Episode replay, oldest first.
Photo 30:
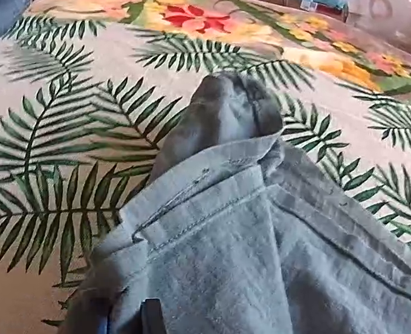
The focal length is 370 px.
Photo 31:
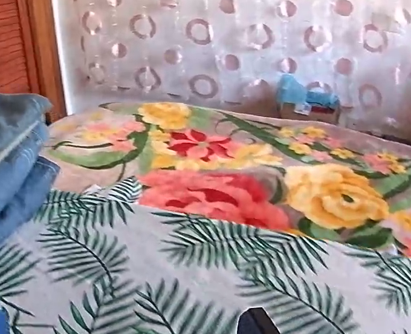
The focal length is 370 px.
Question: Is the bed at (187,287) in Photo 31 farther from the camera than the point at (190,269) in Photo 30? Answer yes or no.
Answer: yes

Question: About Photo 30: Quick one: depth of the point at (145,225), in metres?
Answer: approx. 0.132 m

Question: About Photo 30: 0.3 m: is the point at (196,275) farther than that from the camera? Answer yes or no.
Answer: no

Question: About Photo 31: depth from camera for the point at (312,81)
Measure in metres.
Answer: approx. 1.965 m

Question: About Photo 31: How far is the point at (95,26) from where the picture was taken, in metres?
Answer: approx. 2.133 m

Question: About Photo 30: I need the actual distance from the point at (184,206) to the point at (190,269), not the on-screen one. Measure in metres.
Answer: approx. 0.024 m

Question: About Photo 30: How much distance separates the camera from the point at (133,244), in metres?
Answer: approx. 0.125 m

